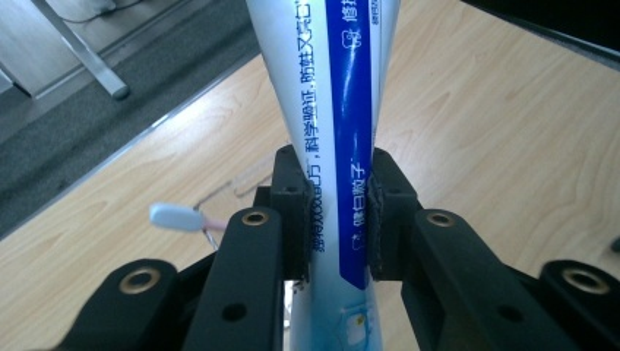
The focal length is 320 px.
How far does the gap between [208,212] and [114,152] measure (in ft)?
3.281

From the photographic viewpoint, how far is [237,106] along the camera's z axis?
0.379 m

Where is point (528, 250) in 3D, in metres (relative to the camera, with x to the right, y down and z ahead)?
(0.194, 0.067, 0.279)

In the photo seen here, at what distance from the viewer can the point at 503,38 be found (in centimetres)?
39.8

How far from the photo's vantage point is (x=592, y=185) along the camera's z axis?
0.303 meters

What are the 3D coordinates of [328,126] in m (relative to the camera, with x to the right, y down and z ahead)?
(0.005, -0.013, 0.084)

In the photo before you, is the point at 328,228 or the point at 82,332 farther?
the point at 328,228

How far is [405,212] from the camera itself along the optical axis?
80mm

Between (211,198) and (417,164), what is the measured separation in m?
0.215

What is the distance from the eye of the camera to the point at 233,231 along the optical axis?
0.070m

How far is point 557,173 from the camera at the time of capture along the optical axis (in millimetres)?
311

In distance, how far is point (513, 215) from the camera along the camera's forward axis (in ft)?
0.967

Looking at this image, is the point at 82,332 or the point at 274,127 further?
the point at 274,127

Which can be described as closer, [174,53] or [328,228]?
[328,228]

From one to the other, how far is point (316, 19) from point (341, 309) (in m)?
0.078

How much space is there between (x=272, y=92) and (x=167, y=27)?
1.305 metres

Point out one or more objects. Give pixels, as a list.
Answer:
- toothbrush (176,217)

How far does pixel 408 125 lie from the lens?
1.146 ft
